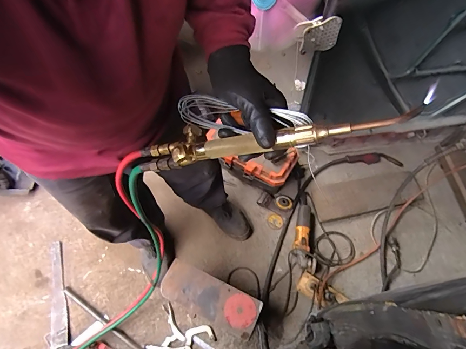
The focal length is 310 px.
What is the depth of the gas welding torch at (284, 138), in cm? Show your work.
Endpoints: (142, 163), (418, 114)
Actual size ≈ 38.1 cm
Apparent size = √((418 - 142)² + (163 - 114)²) = 280 px
Distance from the camera = focal length × actual size / apparent size = 310 × 38.1 / 280 = 42.2 cm
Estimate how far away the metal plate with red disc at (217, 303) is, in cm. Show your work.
Endpoints: (163, 276), (256, 324)
Actual size ≈ 33.2 cm
Apparent size = √((256 - 163)² + (324 - 276)²) = 105 px
Distance from the camera = focal length × actual size / apparent size = 310 × 33.2 / 105 = 98.0 cm
